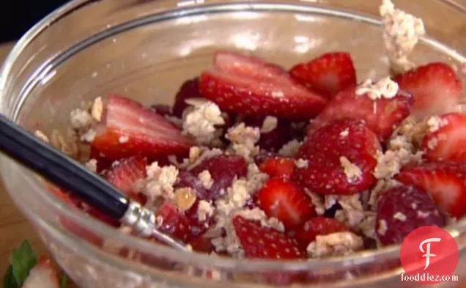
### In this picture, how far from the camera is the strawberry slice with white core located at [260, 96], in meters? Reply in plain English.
The strawberry slice with white core located at [260, 96] sits 0.368 meters from the camera.

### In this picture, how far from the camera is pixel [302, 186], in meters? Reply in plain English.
Pixel [302, 186] sits 0.338 meters from the camera.

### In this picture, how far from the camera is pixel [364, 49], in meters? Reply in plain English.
Pixel [364, 49] sits 0.410 meters from the camera.

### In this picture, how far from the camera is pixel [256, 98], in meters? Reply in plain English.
Pixel [256, 98] sits 0.368 meters from the camera.

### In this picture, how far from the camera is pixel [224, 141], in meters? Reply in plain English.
Pixel [224, 141] sits 0.372 meters from the camera.

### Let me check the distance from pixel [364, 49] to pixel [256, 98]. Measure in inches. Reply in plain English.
Straight-line distance, pixel [364, 49] to pixel [256, 98]: 2.4 inches.

